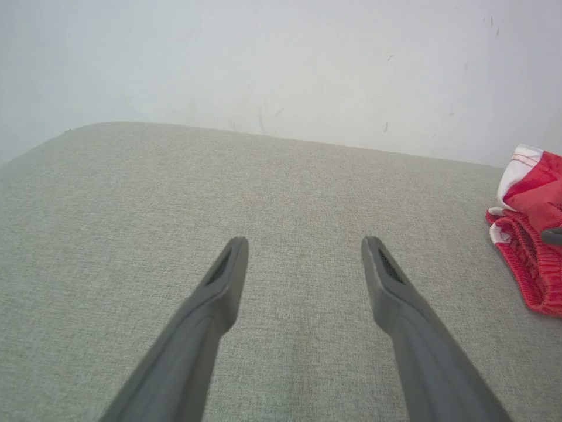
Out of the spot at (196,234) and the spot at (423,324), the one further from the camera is the spot at (196,234).
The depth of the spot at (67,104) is 0.70 m.
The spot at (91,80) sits 0.66 m from the camera.
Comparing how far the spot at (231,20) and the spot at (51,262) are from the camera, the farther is the spot at (231,20).
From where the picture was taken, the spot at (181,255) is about 0.23 m away.
